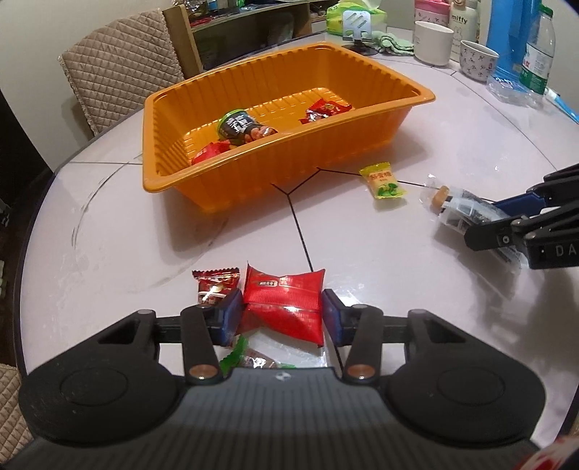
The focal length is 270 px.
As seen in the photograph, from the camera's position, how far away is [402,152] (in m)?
0.27

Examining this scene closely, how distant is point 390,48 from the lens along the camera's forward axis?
1.464 feet

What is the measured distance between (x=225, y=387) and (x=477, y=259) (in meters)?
0.22

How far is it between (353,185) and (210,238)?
0.456ft

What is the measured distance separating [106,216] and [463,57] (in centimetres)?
65.9

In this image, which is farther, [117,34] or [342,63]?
[117,34]

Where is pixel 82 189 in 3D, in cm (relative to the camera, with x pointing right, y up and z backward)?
(-29.4, 5.8, -31.2)

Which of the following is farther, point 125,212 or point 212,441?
point 125,212

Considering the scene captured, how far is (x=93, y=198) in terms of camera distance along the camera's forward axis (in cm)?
29.2

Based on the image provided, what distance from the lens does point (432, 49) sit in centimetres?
38.7

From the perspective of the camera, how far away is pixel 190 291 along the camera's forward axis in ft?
0.66

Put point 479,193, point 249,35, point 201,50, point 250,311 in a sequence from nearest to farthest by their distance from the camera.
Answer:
point 250,311 → point 479,193 → point 201,50 → point 249,35

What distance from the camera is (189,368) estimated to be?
0.200 feet

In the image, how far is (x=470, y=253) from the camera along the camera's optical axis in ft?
0.61

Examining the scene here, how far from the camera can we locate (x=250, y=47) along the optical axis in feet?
4.08

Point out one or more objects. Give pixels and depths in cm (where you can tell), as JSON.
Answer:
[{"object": "orange tray", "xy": [173, 173]}, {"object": "worktop", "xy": [108, 224], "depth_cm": 25.8}]

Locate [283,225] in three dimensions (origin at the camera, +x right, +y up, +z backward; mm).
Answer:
(1, 3, -228)

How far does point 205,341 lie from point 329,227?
6.39 inches
